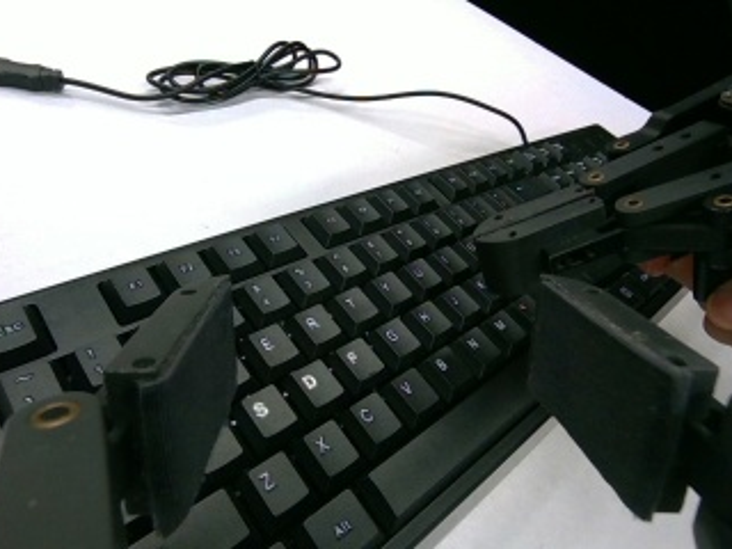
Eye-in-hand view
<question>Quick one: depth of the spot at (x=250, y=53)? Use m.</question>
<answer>Estimated at 0.346 meters.</answer>
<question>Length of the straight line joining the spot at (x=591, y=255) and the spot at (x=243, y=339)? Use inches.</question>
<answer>Close to 4.5 inches.</answer>
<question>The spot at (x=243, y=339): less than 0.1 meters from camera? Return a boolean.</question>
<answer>false</answer>
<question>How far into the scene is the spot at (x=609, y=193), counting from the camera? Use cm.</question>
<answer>17.0 centimeters, roughly.</answer>
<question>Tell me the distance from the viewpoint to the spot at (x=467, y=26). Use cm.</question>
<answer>The spot at (x=467, y=26) sits about 56.0 centimeters away.</answer>
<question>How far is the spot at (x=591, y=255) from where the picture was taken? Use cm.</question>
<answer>Somewhere near 16.0 centimeters.</answer>
